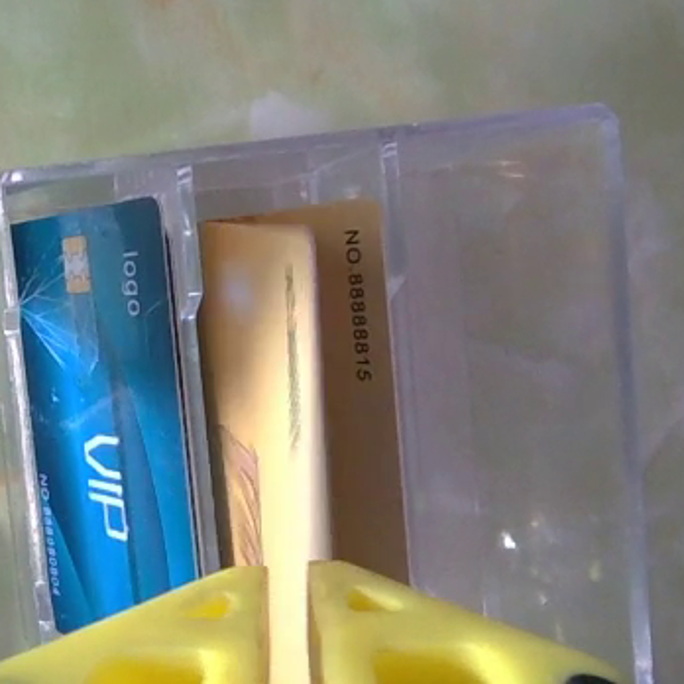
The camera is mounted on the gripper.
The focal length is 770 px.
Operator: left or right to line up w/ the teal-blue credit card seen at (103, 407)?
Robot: left
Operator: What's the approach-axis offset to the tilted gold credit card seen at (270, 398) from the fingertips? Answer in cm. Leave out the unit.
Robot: 3.2
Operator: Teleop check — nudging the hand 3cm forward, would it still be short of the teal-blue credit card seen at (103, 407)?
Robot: Yes
